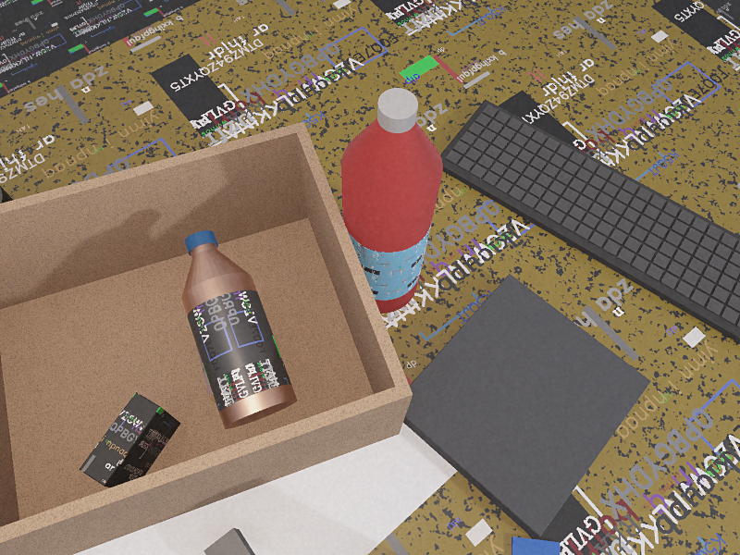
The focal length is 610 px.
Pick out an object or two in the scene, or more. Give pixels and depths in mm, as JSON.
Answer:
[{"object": "keyboard", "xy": [601, 214], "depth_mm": 761}, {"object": "box", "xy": [523, 403], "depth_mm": 644}, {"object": "bottle", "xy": [391, 198], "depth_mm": 499}]

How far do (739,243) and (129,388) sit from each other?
742 millimetres

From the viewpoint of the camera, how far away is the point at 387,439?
0.653m

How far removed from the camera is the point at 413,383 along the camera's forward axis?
25.61 inches

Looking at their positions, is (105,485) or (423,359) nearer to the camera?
(105,485)

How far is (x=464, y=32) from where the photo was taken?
912mm

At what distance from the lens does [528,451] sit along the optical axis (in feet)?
2.043

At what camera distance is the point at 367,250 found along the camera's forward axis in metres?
0.581

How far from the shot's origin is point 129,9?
83.21 inches

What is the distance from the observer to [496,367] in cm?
66.0

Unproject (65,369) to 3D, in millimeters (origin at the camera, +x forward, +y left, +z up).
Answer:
(675, 339, -102)

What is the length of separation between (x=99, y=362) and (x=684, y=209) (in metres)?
0.730

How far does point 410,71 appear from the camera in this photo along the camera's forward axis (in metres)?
0.877

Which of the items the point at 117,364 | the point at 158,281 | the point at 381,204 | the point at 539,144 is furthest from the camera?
the point at 539,144

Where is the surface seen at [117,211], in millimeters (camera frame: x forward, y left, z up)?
(623, 259, 68)

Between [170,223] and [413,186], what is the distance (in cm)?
31.2

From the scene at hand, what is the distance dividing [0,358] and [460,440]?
20.22 inches

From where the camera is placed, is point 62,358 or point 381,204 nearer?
point 381,204
